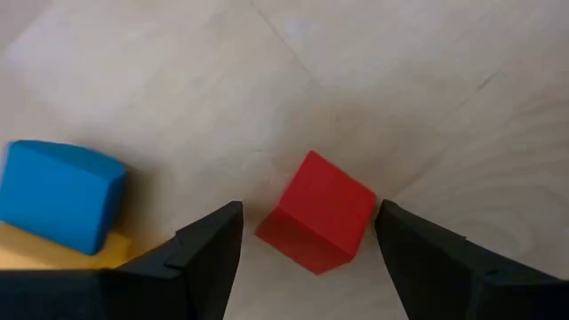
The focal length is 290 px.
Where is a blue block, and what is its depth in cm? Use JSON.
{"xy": [58, 193], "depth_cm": 9.7}
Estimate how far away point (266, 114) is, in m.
0.110
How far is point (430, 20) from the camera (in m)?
0.100
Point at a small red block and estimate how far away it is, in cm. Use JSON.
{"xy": [317, 213], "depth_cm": 9.5}
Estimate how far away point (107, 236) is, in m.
0.105
